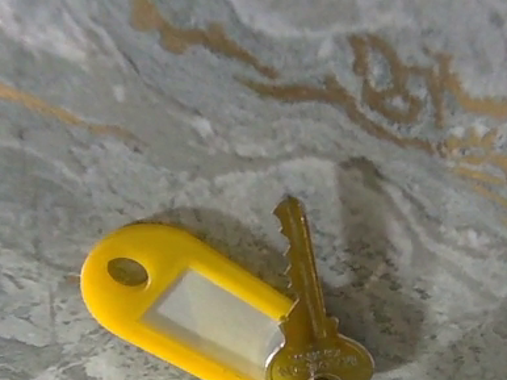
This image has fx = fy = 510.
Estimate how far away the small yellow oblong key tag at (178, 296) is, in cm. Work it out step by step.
Physical span ≈ 3.4 cm
Opposite edges: (90, 252), (276, 347)
Span in pixels = √((276 - 90)² + (347 - 252)²) = 209 px
Distance from the camera = focal length × physical span / span in pixels = 510 × 3.4 / 209 = 8.3 cm
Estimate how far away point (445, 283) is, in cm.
8.2
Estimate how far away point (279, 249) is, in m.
0.077
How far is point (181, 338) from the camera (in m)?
0.085
